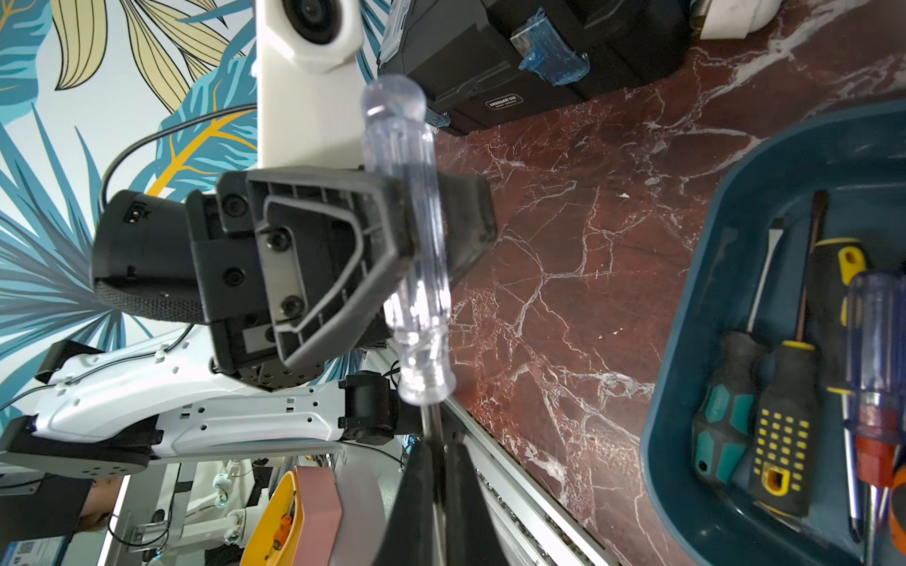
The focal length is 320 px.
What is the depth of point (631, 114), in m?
0.337
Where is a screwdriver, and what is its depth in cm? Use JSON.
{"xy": [788, 415], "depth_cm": 19.1}
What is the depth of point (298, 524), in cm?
64.4
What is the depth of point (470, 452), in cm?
43.1
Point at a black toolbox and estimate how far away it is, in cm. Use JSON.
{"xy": [457, 55], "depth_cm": 36.2}
